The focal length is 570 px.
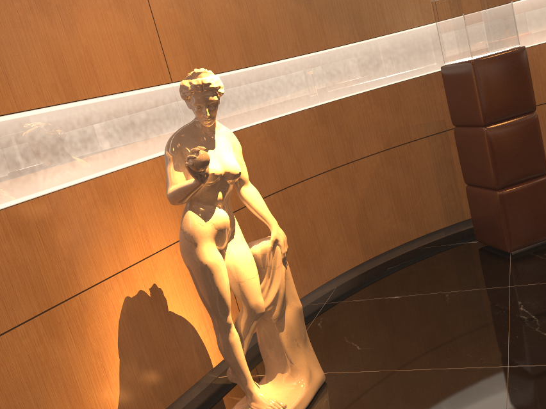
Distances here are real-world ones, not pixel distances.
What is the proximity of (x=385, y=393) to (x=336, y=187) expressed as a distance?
1.94 meters

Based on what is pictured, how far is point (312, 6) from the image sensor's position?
436 cm

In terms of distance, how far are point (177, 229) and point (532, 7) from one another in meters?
3.62

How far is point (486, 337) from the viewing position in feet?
10.6

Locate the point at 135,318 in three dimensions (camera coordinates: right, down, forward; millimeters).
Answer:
(-743, 617, 3109)

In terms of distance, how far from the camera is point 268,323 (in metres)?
3.11

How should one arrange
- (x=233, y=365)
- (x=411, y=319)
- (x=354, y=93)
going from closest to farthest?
(x=233, y=365)
(x=411, y=319)
(x=354, y=93)

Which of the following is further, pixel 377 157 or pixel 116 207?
pixel 377 157

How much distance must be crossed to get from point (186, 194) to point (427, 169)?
9.50 feet

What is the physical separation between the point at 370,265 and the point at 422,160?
1.02 metres

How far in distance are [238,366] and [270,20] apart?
250 centimetres

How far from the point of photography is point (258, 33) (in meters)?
4.09

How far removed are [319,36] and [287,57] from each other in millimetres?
363

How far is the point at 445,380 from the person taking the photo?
9.60ft

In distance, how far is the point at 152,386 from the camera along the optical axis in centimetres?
316

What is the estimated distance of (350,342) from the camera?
3625 millimetres

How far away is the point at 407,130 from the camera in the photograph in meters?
4.81

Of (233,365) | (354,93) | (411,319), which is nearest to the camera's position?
(233,365)

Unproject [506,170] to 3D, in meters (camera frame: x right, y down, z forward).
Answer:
(1.71, -0.25, 4.12)

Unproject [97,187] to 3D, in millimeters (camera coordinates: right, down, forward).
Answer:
(-916, -88, 2995)

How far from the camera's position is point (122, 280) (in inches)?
121

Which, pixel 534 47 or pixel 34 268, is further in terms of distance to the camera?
pixel 534 47
